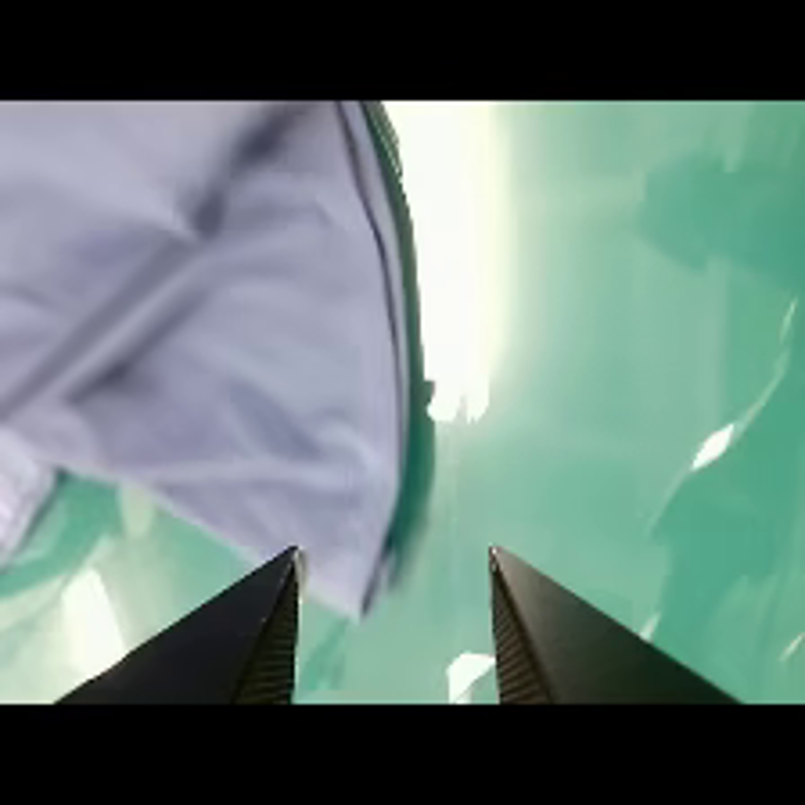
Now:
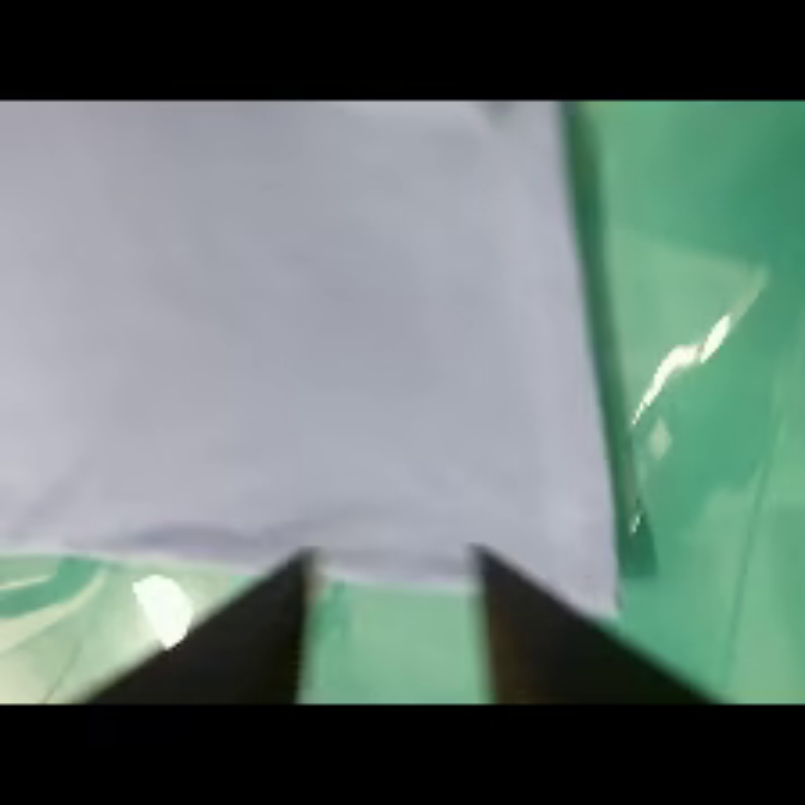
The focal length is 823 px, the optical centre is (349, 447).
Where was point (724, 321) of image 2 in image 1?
out of view
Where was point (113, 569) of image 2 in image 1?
hidden
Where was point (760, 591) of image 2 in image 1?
out of view
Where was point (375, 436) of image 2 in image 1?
hidden
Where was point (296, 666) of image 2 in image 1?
on the gripper
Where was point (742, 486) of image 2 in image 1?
out of view
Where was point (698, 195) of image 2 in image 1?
out of view
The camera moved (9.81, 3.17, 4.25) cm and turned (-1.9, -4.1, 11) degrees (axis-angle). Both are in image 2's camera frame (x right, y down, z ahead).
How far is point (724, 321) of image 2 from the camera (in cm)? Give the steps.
Same point in image 1: out of view, so can't triangulate
Depth by eye ≈ 22.4 cm
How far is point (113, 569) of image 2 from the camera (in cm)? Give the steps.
Same point in image 1: hidden, so can't triangulate
Depth by eye ≈ 40.1 cm
